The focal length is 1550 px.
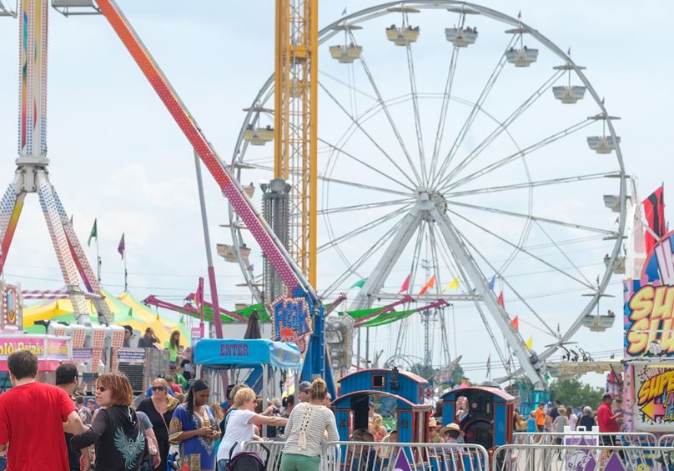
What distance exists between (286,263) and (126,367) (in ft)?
16.8

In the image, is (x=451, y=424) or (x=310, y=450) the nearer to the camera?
(x=310, y=450)

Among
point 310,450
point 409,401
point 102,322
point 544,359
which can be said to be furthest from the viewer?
point 544,359

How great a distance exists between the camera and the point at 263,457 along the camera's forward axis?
14.8 meters

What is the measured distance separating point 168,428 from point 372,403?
2.70 m

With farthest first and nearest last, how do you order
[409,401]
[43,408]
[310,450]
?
[409,401] > [310,450] > [43,408]

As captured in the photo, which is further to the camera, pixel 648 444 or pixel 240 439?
pixel 648 444

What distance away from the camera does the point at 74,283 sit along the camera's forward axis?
39.8 metres

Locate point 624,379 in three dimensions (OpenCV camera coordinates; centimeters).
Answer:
(402, 202, 2165)

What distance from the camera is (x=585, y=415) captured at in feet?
104

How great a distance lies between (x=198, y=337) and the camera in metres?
54.5

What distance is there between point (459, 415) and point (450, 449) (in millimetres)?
5844

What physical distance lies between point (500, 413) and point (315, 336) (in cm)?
1441

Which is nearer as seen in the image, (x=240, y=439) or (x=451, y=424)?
(x=240, y=439)

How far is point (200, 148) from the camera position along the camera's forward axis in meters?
37.9

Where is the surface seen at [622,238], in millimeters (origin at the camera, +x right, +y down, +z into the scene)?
(8522, 75, 46151)

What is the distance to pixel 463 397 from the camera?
19.3 m

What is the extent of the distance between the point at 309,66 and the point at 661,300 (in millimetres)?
33113

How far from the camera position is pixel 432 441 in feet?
58.5

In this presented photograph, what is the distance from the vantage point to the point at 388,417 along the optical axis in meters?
19.2

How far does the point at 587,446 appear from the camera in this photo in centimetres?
1286

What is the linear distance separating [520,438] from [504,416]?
8.92 feet

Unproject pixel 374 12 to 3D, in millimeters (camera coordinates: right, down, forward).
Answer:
(1153, -6765, 47060)
